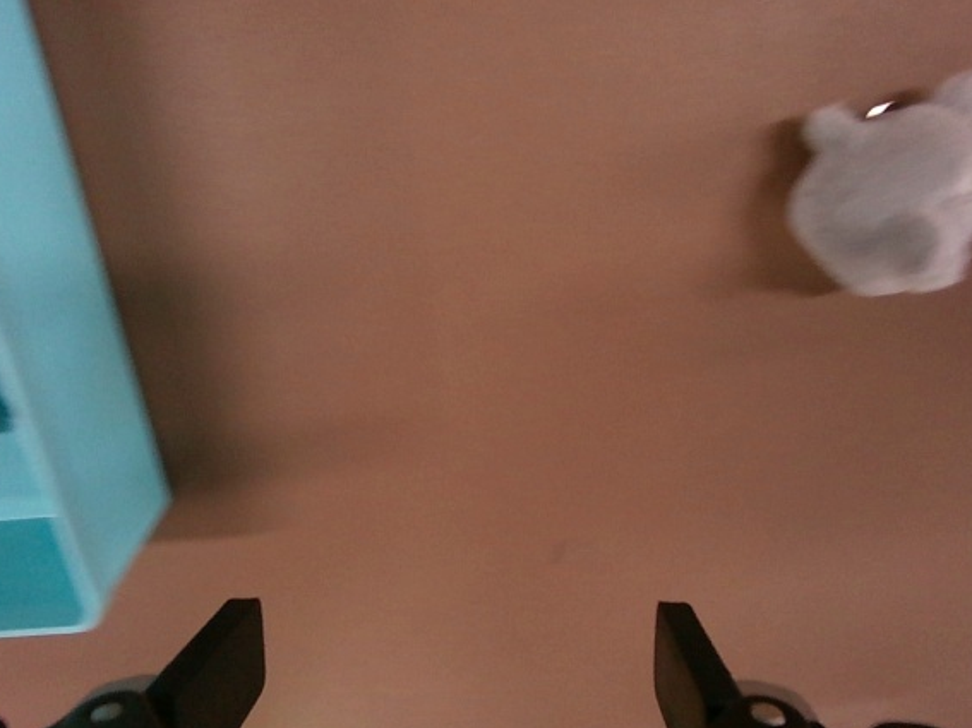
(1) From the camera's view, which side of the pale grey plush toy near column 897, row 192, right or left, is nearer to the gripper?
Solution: left
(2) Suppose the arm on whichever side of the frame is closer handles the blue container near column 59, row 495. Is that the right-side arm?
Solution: no
